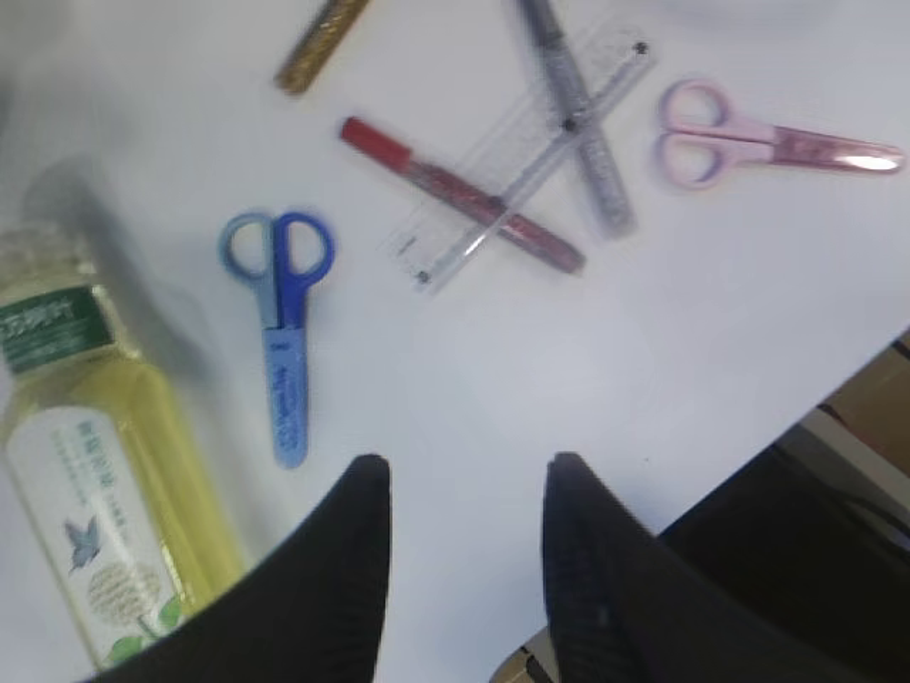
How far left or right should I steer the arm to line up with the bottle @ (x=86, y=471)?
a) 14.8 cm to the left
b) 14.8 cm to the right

a)

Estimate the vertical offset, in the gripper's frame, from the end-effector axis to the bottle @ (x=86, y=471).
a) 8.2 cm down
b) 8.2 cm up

a)

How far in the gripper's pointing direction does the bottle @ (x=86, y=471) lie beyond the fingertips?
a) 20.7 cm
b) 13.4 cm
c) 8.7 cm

b)

